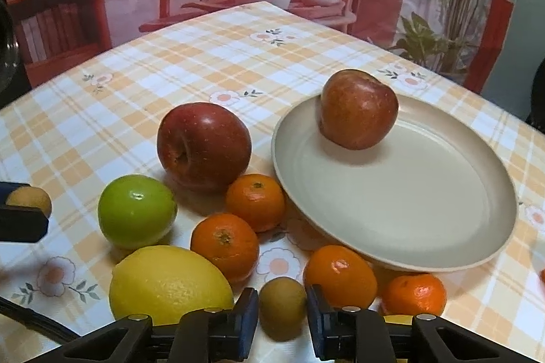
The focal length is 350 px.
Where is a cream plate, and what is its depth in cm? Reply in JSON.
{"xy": [429, 198], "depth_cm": 24.6}
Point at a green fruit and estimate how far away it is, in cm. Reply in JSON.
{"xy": [138, 209], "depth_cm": 18.1}
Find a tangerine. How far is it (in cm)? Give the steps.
Location: (225, 240)
Endpoints: (201, 221), (254, 266)
Span in the image = sqrt((254 - 201)**2 + (266 - 221)**2) = 70 px
True span ~ 3.8 cm
Depth = focal length * true span / span in the image = 350 * 3.8 / 70 = 19.0 cm
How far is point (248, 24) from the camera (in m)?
0.47
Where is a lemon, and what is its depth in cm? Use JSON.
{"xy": [161, 281], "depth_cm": 13.8}
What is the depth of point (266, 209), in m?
0.20
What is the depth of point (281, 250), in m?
0.21
